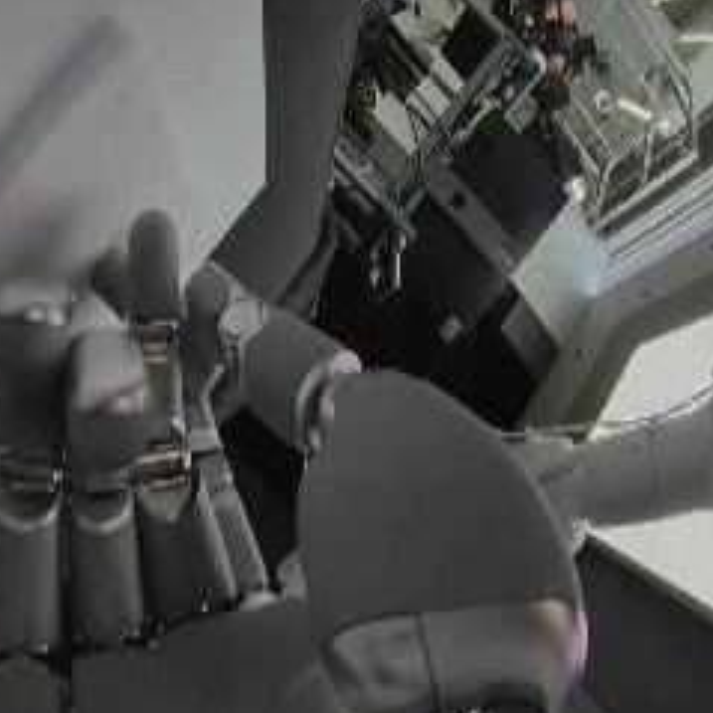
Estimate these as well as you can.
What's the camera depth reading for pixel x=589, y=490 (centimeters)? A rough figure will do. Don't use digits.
forty-five centimetres

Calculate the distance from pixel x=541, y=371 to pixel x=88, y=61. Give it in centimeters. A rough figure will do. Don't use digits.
three hundred fifty-five centimetres

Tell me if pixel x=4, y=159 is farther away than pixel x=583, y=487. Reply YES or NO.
NO

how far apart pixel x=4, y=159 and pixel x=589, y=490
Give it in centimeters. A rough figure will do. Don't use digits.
fifty-six centimetres

